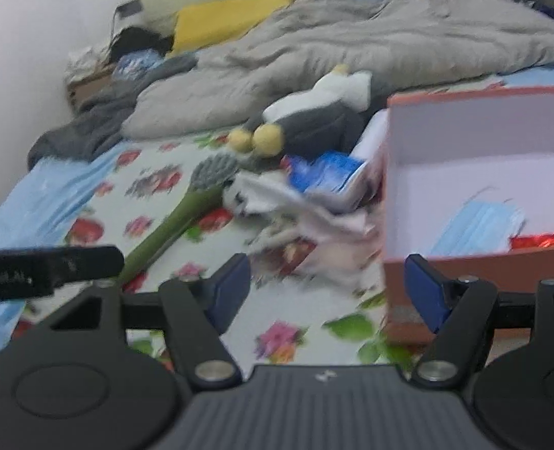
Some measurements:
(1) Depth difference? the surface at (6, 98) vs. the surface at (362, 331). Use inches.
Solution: 38.9 inches
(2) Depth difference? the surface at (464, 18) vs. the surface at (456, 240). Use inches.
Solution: 20.6 inches
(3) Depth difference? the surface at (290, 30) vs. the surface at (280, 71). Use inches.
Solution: 10.6 inches
